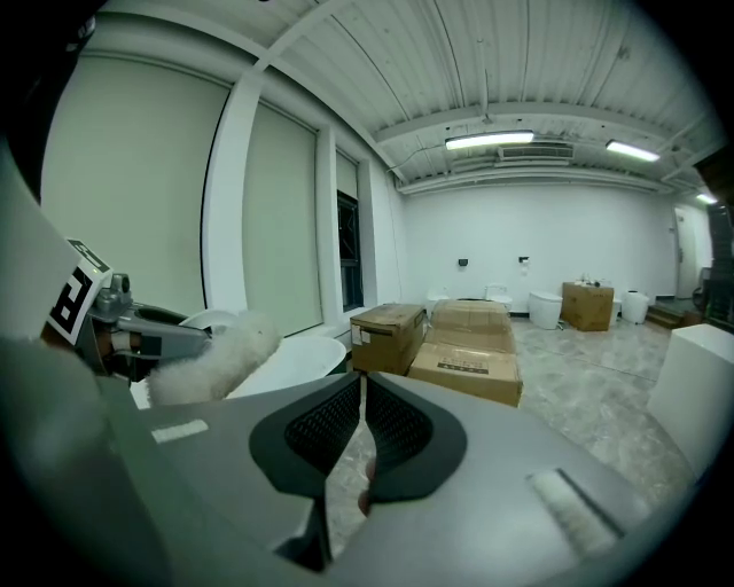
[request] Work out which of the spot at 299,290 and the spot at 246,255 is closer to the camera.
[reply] the spot at 246,255
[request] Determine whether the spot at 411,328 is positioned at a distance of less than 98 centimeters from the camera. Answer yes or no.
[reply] no
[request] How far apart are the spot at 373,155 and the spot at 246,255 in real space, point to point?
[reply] 223 centimeters
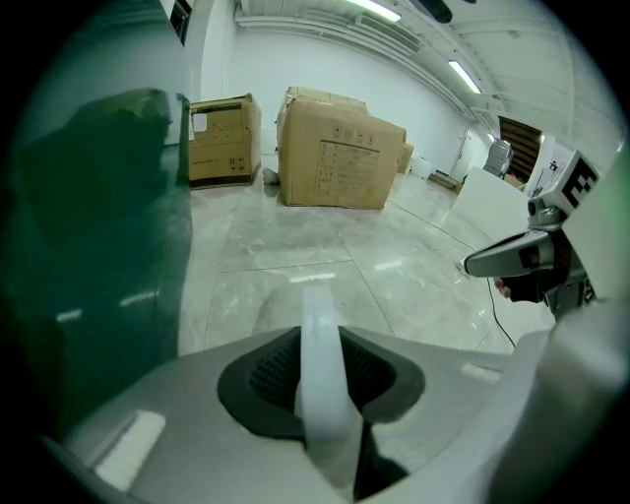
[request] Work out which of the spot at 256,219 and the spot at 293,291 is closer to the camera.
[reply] the spot at 293,291
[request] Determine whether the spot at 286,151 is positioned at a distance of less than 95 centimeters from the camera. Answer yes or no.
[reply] yes
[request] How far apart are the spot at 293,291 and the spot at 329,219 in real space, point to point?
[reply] 39 centimeters
